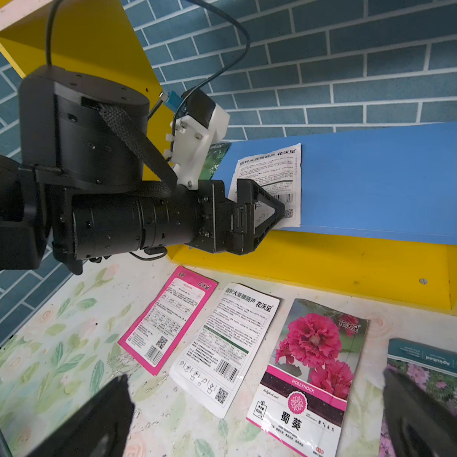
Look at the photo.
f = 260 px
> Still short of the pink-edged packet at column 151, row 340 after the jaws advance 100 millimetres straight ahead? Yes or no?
Yes
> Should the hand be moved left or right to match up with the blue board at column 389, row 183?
Right
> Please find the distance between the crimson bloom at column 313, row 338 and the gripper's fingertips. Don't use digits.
Three hundred five millimetres
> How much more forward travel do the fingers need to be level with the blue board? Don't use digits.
Two hundred fifty-seven millimetres
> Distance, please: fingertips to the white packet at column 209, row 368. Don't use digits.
Three hundred thirty millimetres
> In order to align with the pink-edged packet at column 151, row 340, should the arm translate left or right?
Left
